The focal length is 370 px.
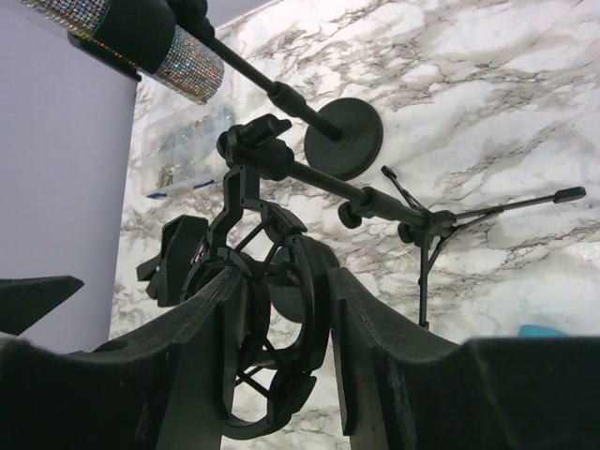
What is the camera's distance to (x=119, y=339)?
78mm

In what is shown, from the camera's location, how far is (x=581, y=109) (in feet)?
1.134

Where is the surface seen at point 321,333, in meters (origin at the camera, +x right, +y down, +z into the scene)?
(0.007, 0.039, 0.136)

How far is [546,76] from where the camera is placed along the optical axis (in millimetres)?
366

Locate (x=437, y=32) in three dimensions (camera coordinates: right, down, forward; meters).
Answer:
(0.161, -0.233, 0.436)

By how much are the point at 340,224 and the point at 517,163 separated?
0.207 metres

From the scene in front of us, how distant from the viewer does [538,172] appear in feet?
1.174

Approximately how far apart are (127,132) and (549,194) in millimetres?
807

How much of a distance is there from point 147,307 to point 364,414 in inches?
26.69

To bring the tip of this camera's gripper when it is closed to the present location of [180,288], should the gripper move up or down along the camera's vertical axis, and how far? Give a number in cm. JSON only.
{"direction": "down", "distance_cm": 3.1}

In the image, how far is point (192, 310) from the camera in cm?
9.6

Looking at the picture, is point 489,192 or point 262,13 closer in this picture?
point 489,192

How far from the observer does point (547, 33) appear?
1.217 ft

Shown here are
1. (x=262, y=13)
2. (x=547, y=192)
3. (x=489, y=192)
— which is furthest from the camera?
(x=262, y=13)

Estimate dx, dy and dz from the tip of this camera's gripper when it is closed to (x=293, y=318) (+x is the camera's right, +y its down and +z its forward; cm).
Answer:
(-0.5, 9.7, 32.2)

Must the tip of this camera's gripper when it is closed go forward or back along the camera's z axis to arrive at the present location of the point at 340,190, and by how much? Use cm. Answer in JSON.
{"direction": "forward", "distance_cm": 9.1}

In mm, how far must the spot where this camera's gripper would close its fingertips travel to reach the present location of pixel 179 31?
184

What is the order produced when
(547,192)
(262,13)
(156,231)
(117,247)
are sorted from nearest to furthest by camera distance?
(547,192)
(262,13)
(156,231)
(117,247)

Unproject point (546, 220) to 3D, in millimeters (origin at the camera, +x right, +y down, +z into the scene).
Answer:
(233, -6, 349)

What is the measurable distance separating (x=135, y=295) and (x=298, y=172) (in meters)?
0.595

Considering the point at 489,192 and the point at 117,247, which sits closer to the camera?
the point at 489,192

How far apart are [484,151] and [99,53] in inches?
14.10

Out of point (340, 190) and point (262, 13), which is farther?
point (262, 13)

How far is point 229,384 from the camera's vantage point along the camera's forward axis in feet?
0.354

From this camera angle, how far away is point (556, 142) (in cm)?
35.3

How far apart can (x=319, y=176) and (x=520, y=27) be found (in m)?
0.329

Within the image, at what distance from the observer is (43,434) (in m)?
0.037
